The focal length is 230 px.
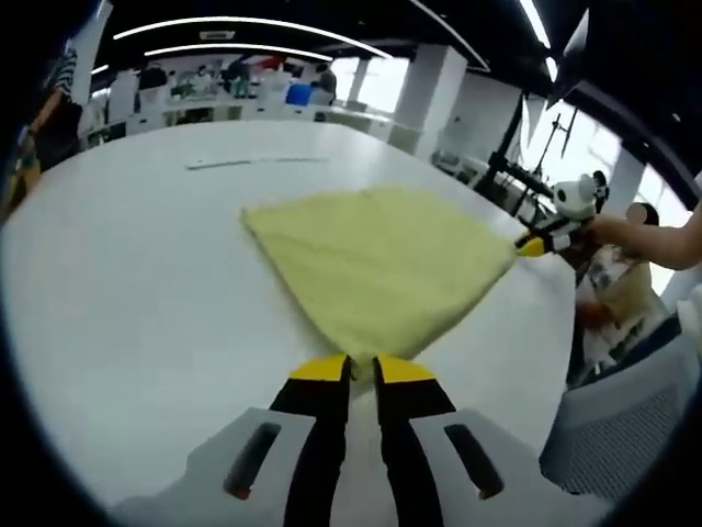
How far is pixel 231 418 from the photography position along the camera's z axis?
0.299ft

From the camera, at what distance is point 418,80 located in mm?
3314

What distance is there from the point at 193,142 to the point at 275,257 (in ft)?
1.73

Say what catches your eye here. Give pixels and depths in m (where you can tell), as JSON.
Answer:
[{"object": "yellow garment", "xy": [377, 264], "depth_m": 0.220}, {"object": "white tabletop", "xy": [133, 286]}]

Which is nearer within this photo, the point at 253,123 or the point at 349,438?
the point at 349,438

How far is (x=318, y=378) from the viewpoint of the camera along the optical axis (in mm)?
87

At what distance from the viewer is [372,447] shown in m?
0.10

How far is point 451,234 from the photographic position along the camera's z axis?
326mm

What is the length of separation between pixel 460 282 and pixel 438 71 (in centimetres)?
450.1

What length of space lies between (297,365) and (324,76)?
16.402 ft

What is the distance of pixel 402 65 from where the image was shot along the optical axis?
12.471ft

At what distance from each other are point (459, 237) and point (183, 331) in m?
0.35

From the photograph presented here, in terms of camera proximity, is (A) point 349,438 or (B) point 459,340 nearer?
(A) point 349,438

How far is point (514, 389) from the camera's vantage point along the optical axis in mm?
144

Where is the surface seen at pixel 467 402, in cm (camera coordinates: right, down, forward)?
(7.6, 10.3, 13.2)

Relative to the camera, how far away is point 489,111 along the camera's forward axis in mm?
3428

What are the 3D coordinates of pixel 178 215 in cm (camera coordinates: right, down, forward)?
(-21.4, -5.0, 20.7)

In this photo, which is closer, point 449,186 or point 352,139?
point 449,186
